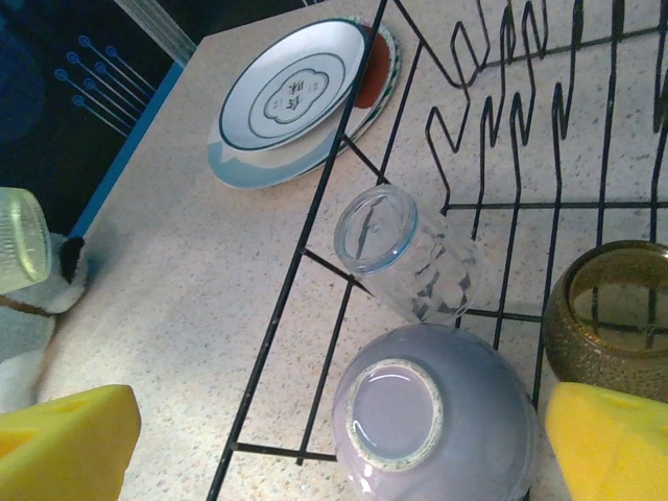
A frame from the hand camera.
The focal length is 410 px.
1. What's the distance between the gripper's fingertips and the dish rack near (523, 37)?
It measures 405 mm.
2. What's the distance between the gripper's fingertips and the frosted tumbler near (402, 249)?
It measures 137 mm.
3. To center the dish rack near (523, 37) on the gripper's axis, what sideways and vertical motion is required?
The alignment correction needed for the dish rack near (523, 37) in the gripper's frame is 170 mm to the right and 87 mm up.
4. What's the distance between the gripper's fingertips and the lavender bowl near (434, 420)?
It measures 109 mm.
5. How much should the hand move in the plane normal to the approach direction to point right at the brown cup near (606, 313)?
To line the gripper up with the brown cup near (606, 313) in its own frame, it should move 157 mm to the right and 64 mm down.
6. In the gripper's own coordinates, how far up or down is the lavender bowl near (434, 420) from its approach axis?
For the arm to point straight at the lavender bowl near (434, 420), its up/down shift in the end effector's frame is 77 mm down.
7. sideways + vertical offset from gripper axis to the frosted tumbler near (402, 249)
Move the gripper 34 mm to the right and 23 mm down.
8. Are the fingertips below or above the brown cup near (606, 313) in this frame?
The fingertips appear below the brown cup near (606, 313) in the frame.
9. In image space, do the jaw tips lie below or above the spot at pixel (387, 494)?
The jaw tips appear above the spot at pixel (387, 494) in the photo.
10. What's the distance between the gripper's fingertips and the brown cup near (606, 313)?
It measures 213 mm.
